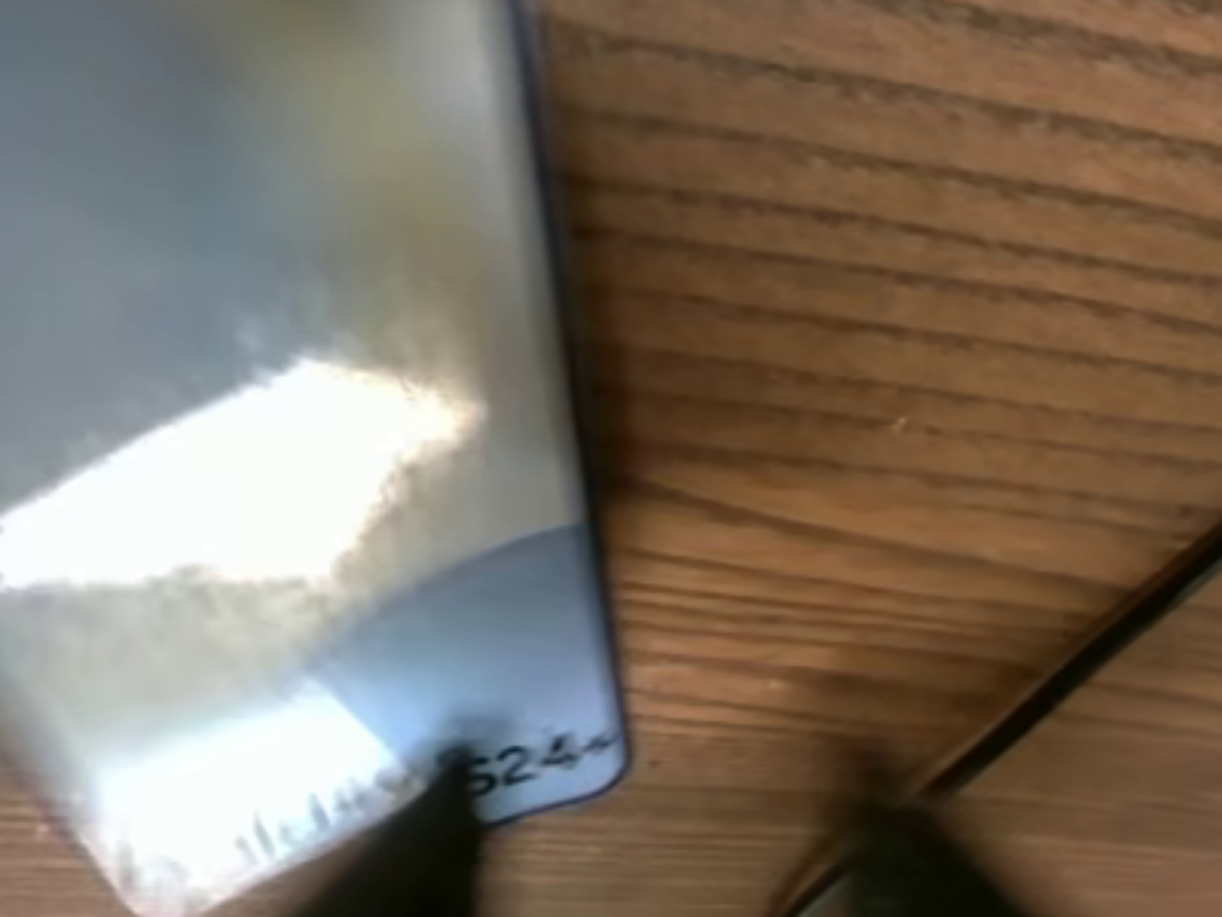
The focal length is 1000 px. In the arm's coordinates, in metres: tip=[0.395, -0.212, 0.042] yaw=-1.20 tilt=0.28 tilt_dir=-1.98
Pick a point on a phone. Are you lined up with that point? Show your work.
Phone: at (132, 243)
Going straight down, the gripper lands at: (600, 492)
Offset right in the picture ≈ -0.043 m
Offset up in the picture ≈ 0.043 m
Picture right, in the arm's axes = (cos(yaw), sin(yaw)) = (cos(-1.20), sin(-1.20)) = (0.362, -0.932)
Picture up, in the arm's axes = (-sin(yaw), cos(yaw)) = (0.932, 0.362)
Move = offset right * picture right + offset up * picture up = -0.043 * (0.362, -0.932) + 0.043 * (0.932, 0.362) = (0.025, 0.056) m
New position = tip + move = (0.395, -0.212) + (0.025, 0.056) = (0.420, -0.156) m
Length of the move = sqrt(0.025^2 + 0.056^2) = 0.061 m
Lined up (within 0.02 m)? 0.061 >= 0.02, so no
